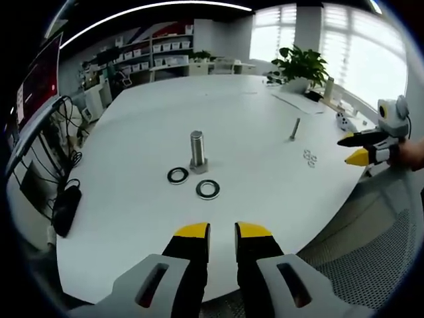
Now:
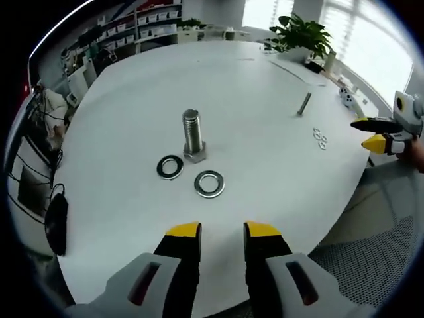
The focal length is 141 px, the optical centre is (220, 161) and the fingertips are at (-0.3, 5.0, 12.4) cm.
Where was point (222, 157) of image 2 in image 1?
[220, 170]
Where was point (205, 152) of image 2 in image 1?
[206, 166]
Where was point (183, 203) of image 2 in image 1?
[186, 204]
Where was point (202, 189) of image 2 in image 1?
[202, 193]
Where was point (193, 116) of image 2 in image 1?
[198, 135]
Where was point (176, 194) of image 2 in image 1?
[181, 196]
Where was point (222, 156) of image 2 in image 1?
[220, 169]
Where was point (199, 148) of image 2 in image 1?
[202, 162]
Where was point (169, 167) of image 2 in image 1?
[177, 176]
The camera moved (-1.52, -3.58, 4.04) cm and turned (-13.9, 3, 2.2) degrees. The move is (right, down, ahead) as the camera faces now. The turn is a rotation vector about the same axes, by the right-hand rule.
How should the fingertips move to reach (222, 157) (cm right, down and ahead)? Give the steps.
Same point in image 1: (220, 170)
Lens distortion: small
With the camera's turn undone = (220, 170) rotated by (13.9, -3, -2.2) degrees = (212, 136)
Parallax in y = 136 − 157 = -21 px
Pixels from centre = 136 − 161 = -25 px
Depth = (focal length × move down − pixels from centre × move ahead) ÷ parallax = (141 × (-3.58) − (-25) × 4.04) ÷ (-21) = (-504.78 − (-101)) ÷ (-21) = -403.78 ÷ (-21) = 19.2 cm
Right of the camera = (x − centre x) × depth ÷ focal length = (222 − 220) × 19.2 ÷ 141 = 0.3 cm
Down from the camera = (y − centre y) × depth ÷ focal length = (157 − 161) × 19.2 ÷ 141 = -0.5 cm
From the fingertips = (right, down, depth) − fingertips = (0.3, -0.5, 19.2) − (-0.3, 5.0, 12.4) = (0.6, -5.5, 6.8) cm
Between the fingers? no
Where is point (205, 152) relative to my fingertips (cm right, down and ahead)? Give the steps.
Same point in image 1: (206, 166)
Lens distortion: small
With the camera's turn undone = (206, 166) rotated by (13.9, -3, -2.2) degrees = (198, 132)
Parallax in y = 132 − 152 = -20 px
Pixels from centre = 132 − 161 = -29 px
Depth = (focal length × move down − pixels from centre × move ahead) ÷ parallax = (141 × (-3.58) − (-29) × 4.04) ÷ (-20) = (-504.78 − (-117.16)) ÷ (-20) = -387.62 ÷ (-20) = 19.4 cm
Right of the camera = (x − centre x) × depth ÷ focal length = (205 − 220) × 19.4 ÷ 141 = -2.1 cm
Down from the camera = (y − centre y) × depth ÷ focal length = (152 − 161) × 19.4 ÷ 141 = -1.2 cm
From the fingertips = (right, down, depth) − fingertips = (-2.1, -1.2, 19.4) − (-0.3, 5.0, 12.4) = (-1.8, -6.2, 7.0) cm
Between the fingers? no
